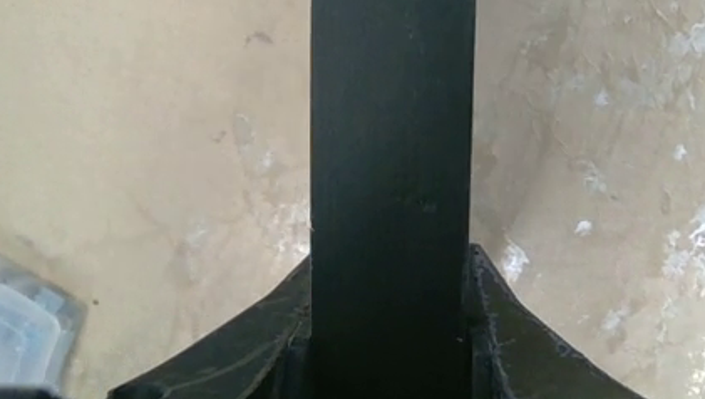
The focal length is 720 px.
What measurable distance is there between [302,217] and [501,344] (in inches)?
15.24

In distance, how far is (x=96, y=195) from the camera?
0.52 metres

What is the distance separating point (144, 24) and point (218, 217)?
134mm

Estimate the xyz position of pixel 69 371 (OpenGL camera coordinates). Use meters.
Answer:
(-0.201, -0.122, -0.560)

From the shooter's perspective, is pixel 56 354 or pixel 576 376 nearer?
pixel 576 376

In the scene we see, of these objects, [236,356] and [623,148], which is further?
[623,148]

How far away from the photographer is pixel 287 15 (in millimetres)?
445

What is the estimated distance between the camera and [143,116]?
0.49 m

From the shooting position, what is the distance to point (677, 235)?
1.323ft

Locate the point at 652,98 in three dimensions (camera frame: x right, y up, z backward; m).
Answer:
(0.171, 0.057, -0.388)

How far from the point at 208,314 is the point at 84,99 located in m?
0.17

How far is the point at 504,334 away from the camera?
0.09 m

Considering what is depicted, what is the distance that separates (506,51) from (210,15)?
189 millimetres

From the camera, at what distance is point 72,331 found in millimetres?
543

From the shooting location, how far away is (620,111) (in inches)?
15.57

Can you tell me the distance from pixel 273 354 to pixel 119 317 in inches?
18.67

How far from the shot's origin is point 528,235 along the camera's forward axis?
431 mm

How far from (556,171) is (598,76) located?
0.06 metres

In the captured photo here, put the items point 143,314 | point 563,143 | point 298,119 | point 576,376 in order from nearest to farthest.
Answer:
point 576,376
point 563,143
point 298,119
point 143,314

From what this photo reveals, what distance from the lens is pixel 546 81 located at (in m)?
0.41

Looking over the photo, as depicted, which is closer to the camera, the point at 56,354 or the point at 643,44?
the point at 643,44

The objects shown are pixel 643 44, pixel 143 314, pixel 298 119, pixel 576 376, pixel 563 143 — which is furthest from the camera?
pixel 143 314

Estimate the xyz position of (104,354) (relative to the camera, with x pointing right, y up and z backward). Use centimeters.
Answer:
(-17.3, -10.8, -54.7)
